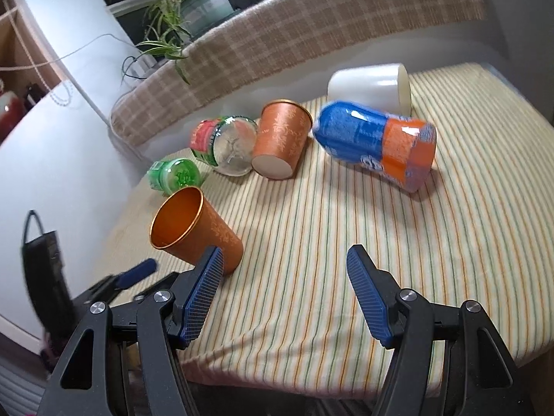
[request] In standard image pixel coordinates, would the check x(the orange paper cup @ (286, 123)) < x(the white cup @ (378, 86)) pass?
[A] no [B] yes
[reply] B
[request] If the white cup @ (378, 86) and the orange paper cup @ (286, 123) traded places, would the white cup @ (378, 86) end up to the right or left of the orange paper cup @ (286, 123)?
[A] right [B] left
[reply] B
